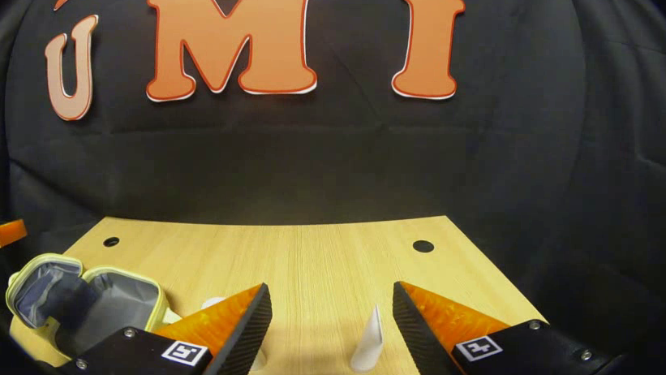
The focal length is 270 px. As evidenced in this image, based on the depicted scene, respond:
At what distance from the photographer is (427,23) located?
0.41 m

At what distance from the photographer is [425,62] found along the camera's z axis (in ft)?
1.52

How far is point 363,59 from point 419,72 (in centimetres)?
12.8

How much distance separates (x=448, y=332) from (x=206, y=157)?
0.57 m

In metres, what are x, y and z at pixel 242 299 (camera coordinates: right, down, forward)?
(-0.049, 0.070, 0.124)

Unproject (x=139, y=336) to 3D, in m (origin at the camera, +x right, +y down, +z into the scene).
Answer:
(-0.073, 0.068, 0.063)

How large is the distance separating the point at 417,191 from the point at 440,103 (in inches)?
10.35

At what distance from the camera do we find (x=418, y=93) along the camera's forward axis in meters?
0.51

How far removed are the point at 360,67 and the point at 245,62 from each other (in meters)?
0.22

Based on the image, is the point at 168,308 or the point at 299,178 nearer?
the point at 168,308

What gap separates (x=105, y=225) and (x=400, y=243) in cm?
88.2

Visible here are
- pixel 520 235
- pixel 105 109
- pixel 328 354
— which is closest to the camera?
pixel 328 354

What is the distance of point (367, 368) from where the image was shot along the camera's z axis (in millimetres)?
284

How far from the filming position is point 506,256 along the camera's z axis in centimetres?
72.7

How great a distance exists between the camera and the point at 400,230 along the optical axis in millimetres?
671

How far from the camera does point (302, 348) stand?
1.103ft

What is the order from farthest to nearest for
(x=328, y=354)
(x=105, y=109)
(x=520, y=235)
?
1. (x=520, y=235)
2. (x=105, y=109)
3. (x=328, y=354)

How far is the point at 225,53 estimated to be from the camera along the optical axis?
1.309 ft

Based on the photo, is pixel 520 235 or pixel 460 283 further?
pixel 520 235

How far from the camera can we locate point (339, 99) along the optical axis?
493 mm

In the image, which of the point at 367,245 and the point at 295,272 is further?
the point at 367,245

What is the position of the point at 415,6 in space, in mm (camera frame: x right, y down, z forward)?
(175, -414, 389)

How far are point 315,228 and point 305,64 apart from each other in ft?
1.49
